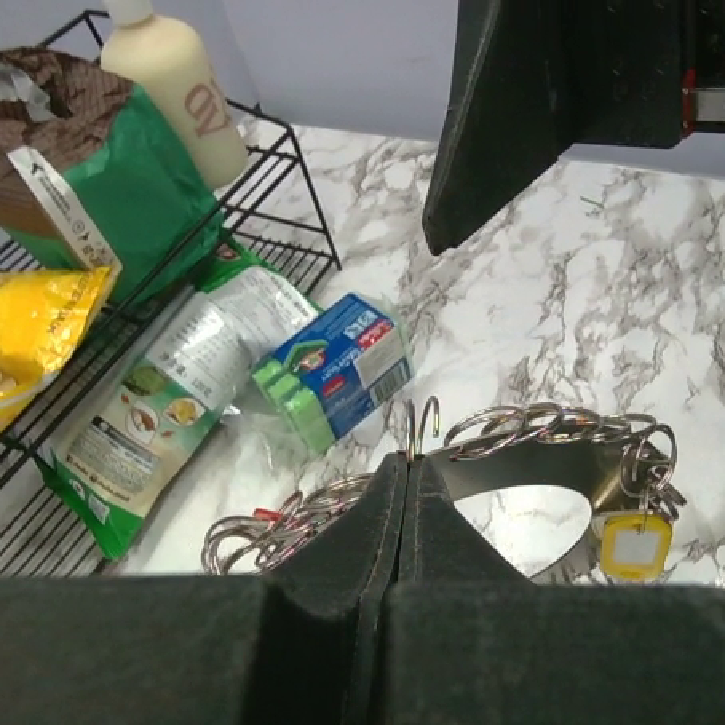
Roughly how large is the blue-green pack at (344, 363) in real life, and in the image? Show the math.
True size ≈ 11.8 cm
Opposite edges: (283, 415), (395, 322)
Size in the image = √((395 − 283)² + (415 − 322)²) = 146 px
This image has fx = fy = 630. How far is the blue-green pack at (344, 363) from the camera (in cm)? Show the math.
Depth = focal length × true size ÷ size in the image = 630 × 11.8 ÷ 146 = 50.9 cm
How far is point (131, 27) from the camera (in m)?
0.45
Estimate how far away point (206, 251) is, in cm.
49.7
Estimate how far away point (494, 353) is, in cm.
58.5
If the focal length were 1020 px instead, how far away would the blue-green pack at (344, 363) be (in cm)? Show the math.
Depth = focal length × true size ÷ size in the image = 1020 × 11.8 ÷ 146 = 82.4 cm
